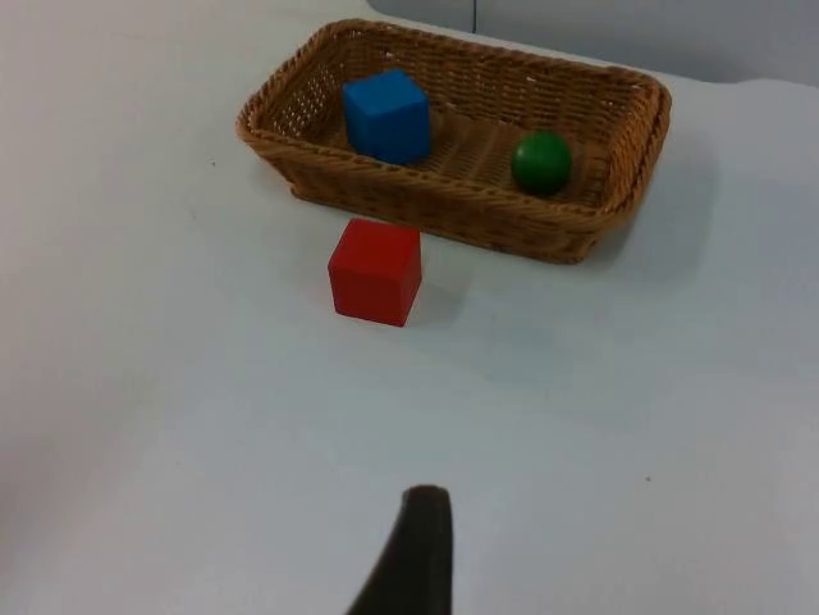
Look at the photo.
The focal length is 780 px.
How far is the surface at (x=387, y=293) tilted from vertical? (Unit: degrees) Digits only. 2
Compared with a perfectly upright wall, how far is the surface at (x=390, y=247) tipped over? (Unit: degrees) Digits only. 90
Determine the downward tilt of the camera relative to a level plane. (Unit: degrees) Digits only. 47
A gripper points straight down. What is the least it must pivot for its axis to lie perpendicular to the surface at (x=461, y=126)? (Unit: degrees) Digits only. 1
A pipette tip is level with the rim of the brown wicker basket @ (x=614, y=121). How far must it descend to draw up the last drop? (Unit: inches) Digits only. 2.1
